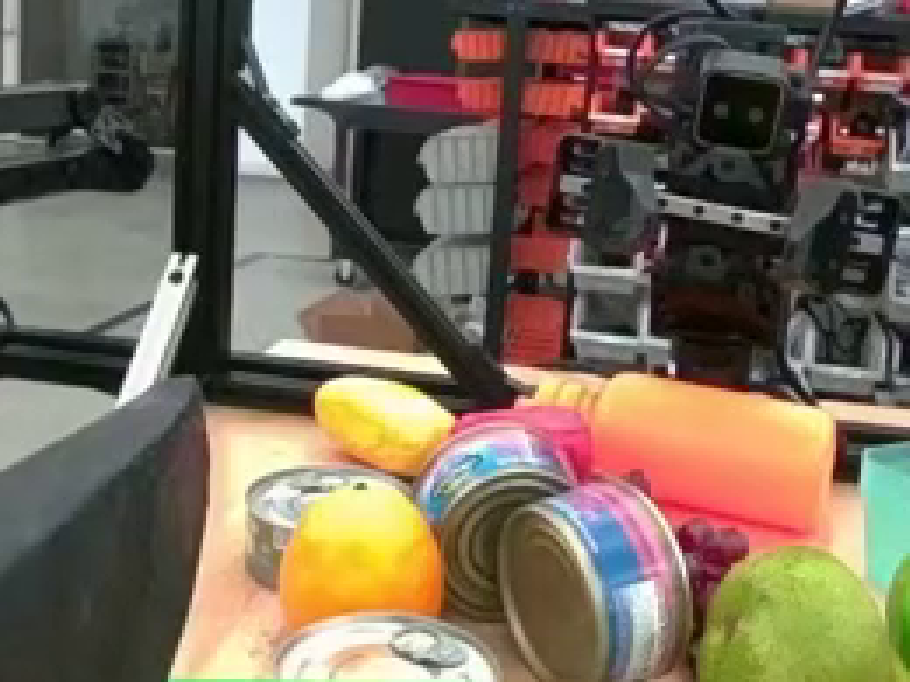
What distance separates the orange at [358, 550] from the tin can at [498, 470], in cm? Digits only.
8.5
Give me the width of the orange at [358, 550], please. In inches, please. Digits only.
2.5
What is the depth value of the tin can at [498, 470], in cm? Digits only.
52.3
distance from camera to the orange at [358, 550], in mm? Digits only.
469
